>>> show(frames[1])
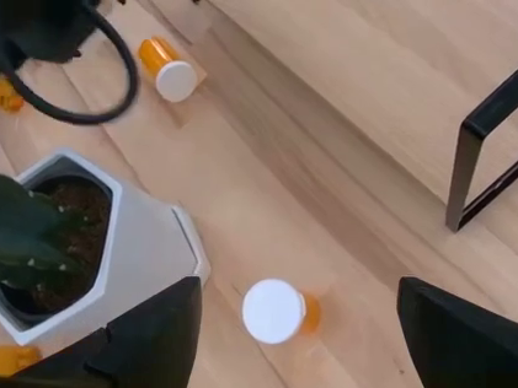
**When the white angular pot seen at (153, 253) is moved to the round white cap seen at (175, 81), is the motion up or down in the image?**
Up

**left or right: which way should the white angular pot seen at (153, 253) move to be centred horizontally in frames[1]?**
Right

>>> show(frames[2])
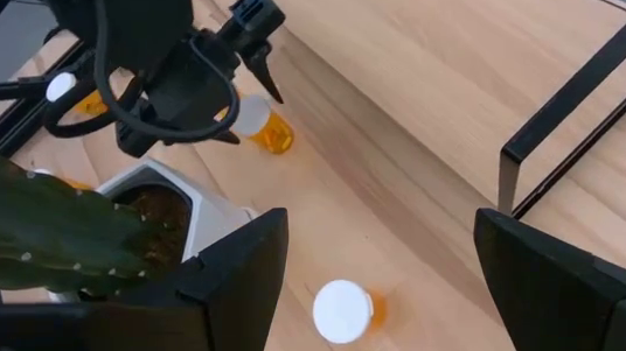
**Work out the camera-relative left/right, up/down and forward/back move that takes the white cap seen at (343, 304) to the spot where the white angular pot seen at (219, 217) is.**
Left 0.099 metres, up 0.064 metres, forward 0.014 metres

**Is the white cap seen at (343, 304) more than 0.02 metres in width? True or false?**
True

